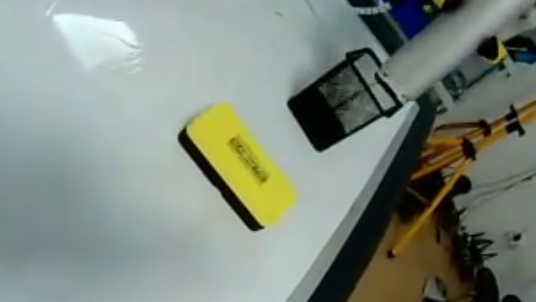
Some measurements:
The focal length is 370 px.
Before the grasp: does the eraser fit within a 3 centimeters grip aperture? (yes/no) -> No.
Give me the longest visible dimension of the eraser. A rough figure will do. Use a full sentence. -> Tip to tip, the eraser measures about 11 centimeters.
